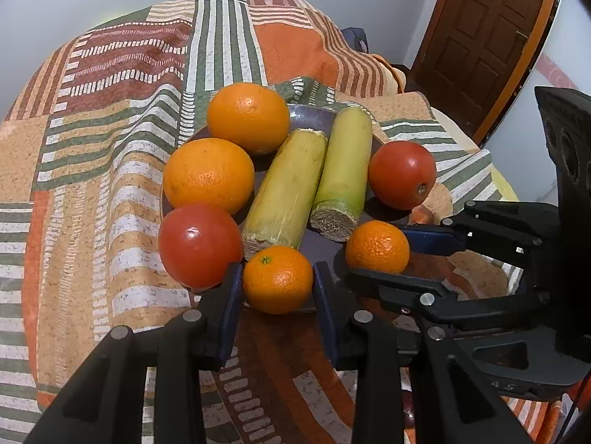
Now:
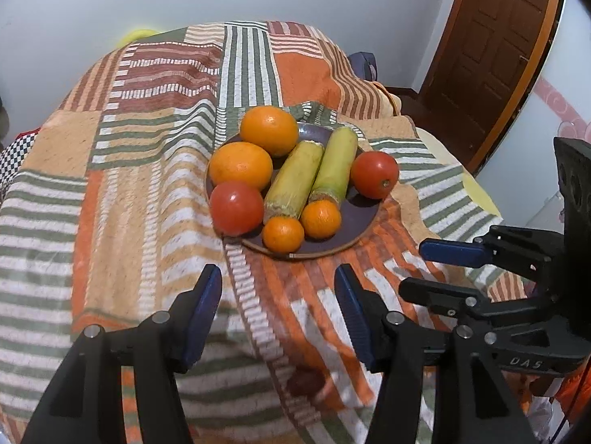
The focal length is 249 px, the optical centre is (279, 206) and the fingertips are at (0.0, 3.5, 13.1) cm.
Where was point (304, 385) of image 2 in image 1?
out of view
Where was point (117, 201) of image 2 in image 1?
[63, 231]
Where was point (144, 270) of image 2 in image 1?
[96, 329]
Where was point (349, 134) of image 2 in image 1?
[359, 117]
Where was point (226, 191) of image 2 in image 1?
[181, 224]
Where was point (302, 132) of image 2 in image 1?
[295, 116]
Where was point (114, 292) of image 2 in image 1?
[66, 360]
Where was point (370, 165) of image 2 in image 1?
[399, 162]
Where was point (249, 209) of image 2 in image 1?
[217, 250]
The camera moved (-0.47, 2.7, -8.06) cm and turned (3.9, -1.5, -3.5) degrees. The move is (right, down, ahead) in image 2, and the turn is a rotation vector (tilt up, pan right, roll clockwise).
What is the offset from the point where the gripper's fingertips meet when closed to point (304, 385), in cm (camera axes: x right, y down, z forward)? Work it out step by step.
Same point in image 1: out of view, so can't triangulate
Depth ≈ 14.3 cm
Right of the camera ≈ 1.8 cm
Down from the camera ≈ 12.8 cm
From the fingertips = (right, down, depth) - fingertips = (1.8, 12.8, 14.3) - (0.0, 3.5, 13.1) = (1.8, 9.3, 1.2) cm
Between the fingers? no
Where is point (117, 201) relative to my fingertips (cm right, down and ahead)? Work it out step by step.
Same point in image 1: (63, 231)
Lens distortion: too large to triangulate
Depth ≈ 24.2 cm
Right of the camera ≈ -18.8 cm
Down from the camera ≈ -0.5 cm
From the fingertips = (right, down, depth) - fingertips = (-18.8, -0.5, 24.2) - (0.0, 3.5, 13.1) = (-18.8, -4.0, 11.1) cm
Between the fingers? no
